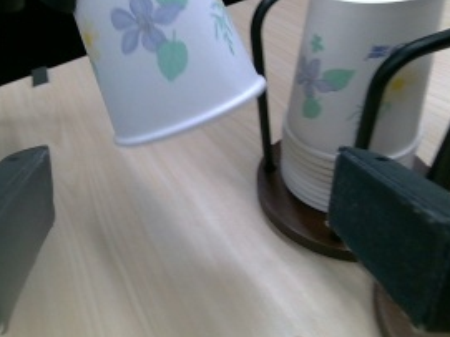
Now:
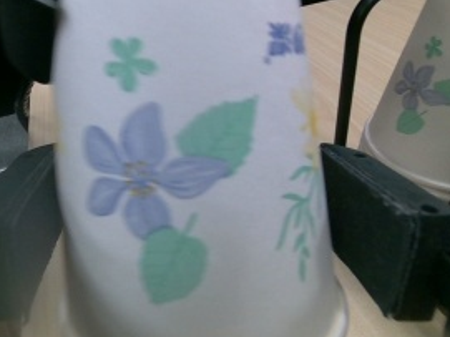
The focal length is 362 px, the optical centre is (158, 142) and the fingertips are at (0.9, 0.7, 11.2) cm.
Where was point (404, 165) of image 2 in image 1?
[312, 144]
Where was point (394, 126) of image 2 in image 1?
[301, 113]
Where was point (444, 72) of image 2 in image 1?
[327, 63]
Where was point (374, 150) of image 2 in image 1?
[291, 136]
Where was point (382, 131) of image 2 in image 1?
[294, 119]
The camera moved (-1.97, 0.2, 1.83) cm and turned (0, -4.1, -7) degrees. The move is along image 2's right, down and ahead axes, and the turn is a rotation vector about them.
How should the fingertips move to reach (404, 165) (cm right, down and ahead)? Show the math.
Same point in image 1: (312, 144)
Lens distortion: small
With the camera's turn undone = (312, 144) rotated by (0, 4.1, 7) degrees = (342, 165)
Disparity in x = 342 − 404 = -62 px
Pixels from centre = 342 − 158 = 184 px
Depth = (focal length × move right − pixels from centre × move ahead) ÷ disparity = (362 × (-1.97) − 184 × 1.83) ÷ (-62) = (-713.14 − 336.72) ÷ (-62) = -1049.86 ÷ (-62) = 16.9 cm
Right of the camera = (x − centre x) × depth ÷ focal length = (404 − 158) × 16.9 ÷ 362 = 11.5 cm
Down from the camera = (y − centre y) × depth ÷ focal length = (165 − 142) × 16.9 ÷ 362 = 1.1 cm
Offset = (right, down, depth) − fingertips = (11.5, 1.1, 16.9) − (0.9, 0.7, 11.2) = (10.6, 0.4, 5.7) cm
Between the fingers? no
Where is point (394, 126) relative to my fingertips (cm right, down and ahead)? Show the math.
Same point in image 1: (301, 113)
Lens distortion: small
With the camera's turn undone = (301, 113) rotated by (0, 4.1, 7) degrees = (334, 132)
Disparity in x = 334 − 394 = -60 px
Pixels from centre = 334 − 158 = 176 px
Depth = (focal length × move right − pixels from centre × move ahead) ÷ disparity = (362 × (-1.97) − 176 × 1.83) ÷ (-60) = (-713.14 − 322.08) ÷ (-60) = -1035.22 ÷ (-60) = 17.3 cm
Right of the camera = (x − centre x) × depth ÷ focal length = (394 − 158) × 17.3 ÷ 362 = 11.3 cm
Down from the camera = (y − centre y) × depth ÷ focal length = (126 − 142) × 17.3 ÷ 362 = -0.8 cm
Offset = (right, down, depth) − fingertips = (11.3, -0.8, 17.3) − (0.9, 0.7, 11.2) = (10.4, -1.5, 6.1) cm
Between the fingers? no
